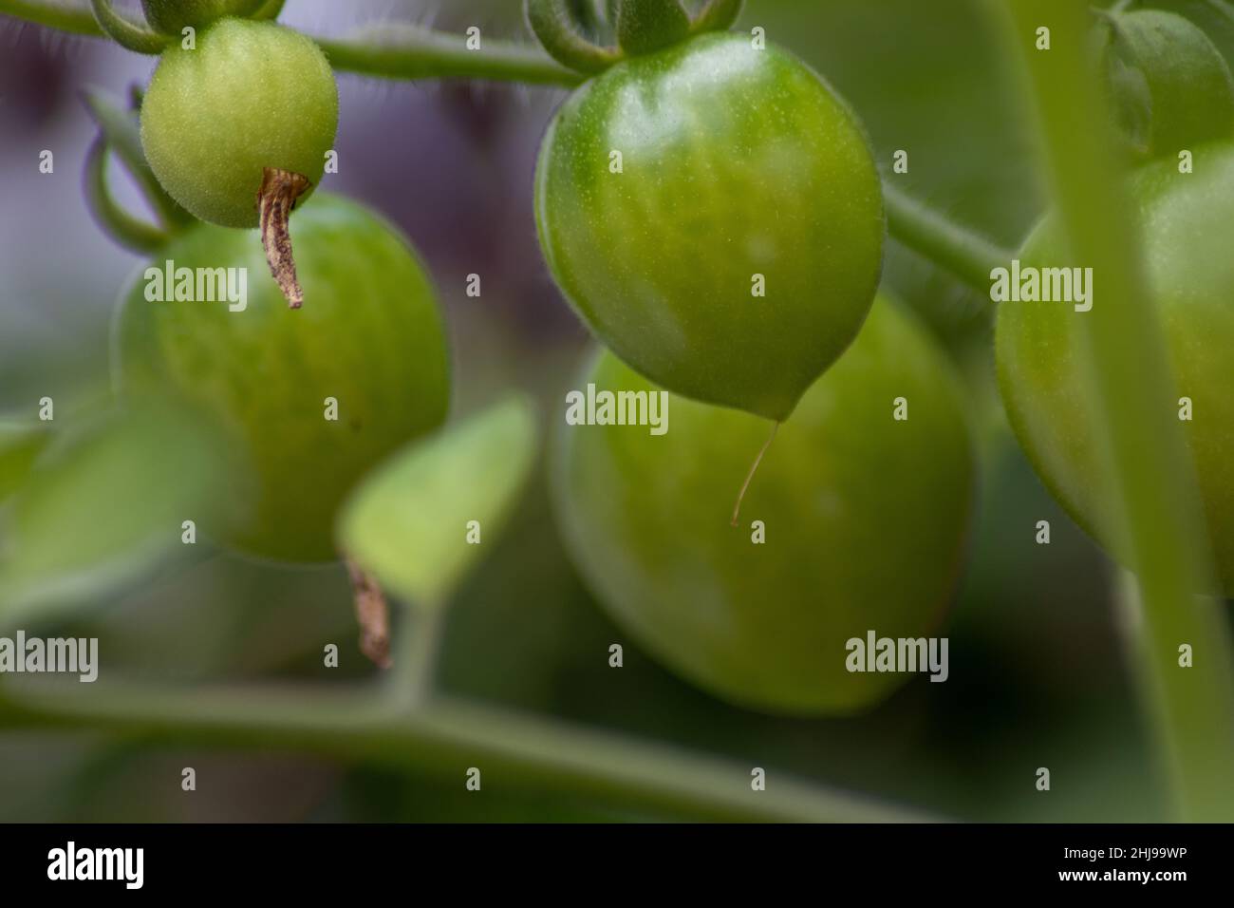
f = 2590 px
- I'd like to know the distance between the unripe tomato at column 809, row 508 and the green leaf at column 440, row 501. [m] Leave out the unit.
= 0.04
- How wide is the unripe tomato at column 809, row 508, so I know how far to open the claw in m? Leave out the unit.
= 0.03
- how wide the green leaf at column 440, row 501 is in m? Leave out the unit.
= 0.01
